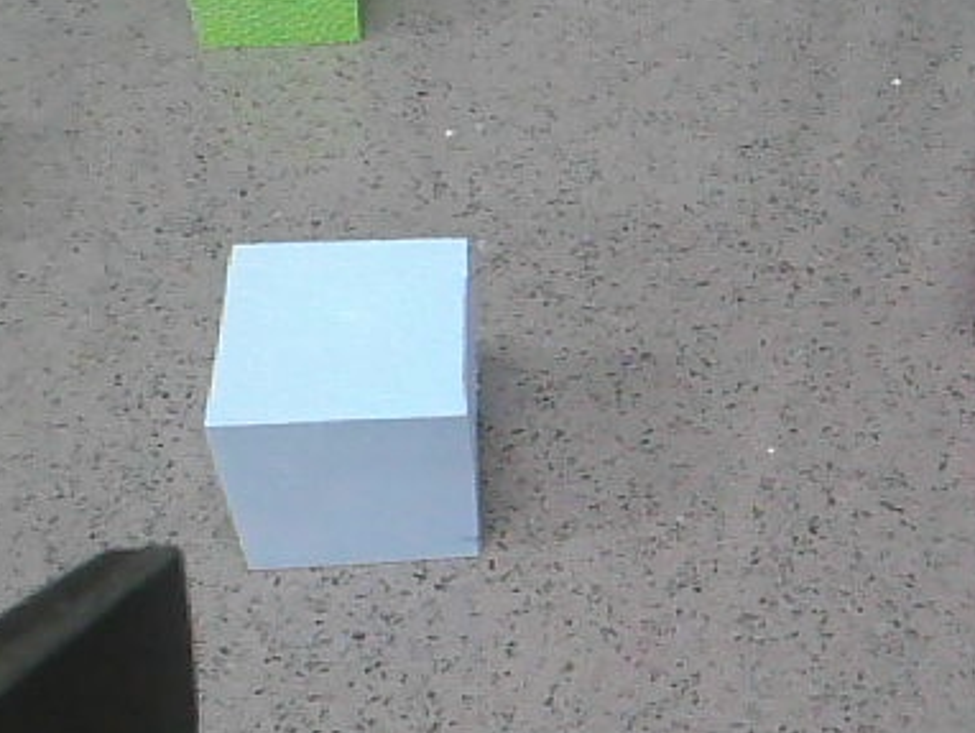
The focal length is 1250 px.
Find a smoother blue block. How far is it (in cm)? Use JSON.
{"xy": [343, 386], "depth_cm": 29.3}
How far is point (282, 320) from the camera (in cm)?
30.7
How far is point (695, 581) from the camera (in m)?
0.33
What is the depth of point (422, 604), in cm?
32.5
